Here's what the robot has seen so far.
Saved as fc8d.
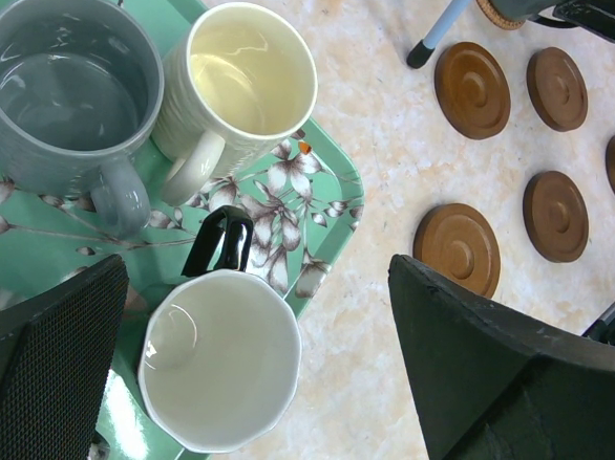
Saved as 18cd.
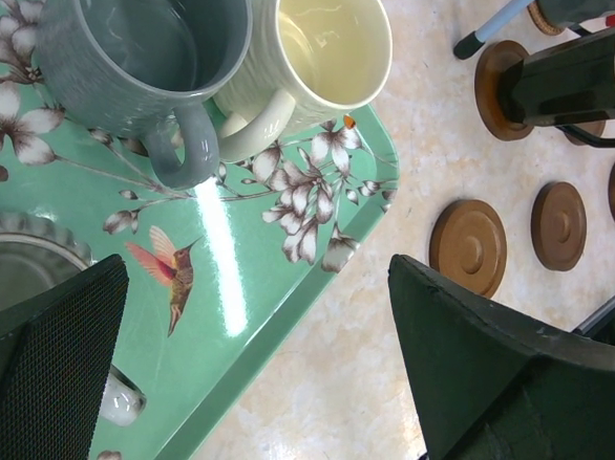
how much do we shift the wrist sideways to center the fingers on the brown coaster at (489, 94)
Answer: Right by 244 millimetres
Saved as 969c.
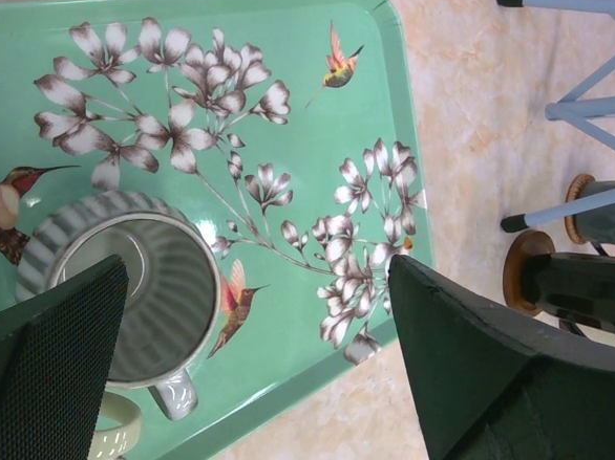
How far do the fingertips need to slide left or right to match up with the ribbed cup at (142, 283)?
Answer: Left by 73 millimetres
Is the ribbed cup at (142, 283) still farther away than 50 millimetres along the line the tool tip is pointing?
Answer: Yes
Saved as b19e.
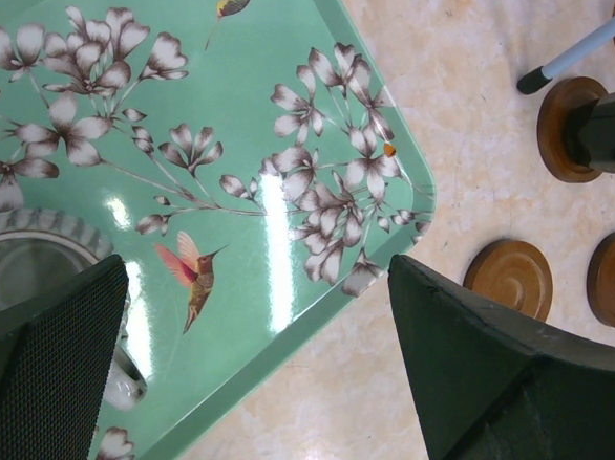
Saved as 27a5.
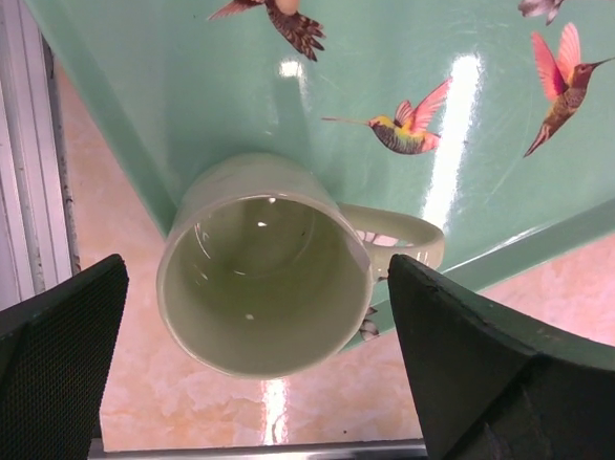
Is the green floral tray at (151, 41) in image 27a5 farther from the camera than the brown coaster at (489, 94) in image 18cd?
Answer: No
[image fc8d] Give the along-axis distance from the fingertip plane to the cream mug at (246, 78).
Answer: 228 millimetres
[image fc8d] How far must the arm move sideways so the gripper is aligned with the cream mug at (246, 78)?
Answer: Left by 9 millimetres
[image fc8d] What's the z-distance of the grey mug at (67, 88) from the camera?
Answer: 305 millimetres
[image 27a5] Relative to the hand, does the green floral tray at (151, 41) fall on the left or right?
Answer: Left
